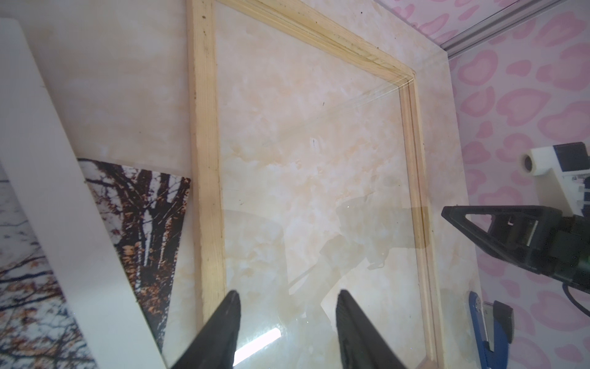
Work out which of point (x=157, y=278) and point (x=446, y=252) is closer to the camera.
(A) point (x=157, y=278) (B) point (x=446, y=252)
(A) point (x=157, y=278)
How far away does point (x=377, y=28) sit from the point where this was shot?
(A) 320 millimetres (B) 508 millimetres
(A) 320 millimetres
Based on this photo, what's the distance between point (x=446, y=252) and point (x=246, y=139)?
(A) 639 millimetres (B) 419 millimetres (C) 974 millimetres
(B) 419 millimetres
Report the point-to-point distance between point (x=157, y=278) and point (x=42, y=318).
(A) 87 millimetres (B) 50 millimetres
(B) 50 millimetres
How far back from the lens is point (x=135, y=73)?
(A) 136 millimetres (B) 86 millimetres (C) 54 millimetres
(A) 136 millimetres
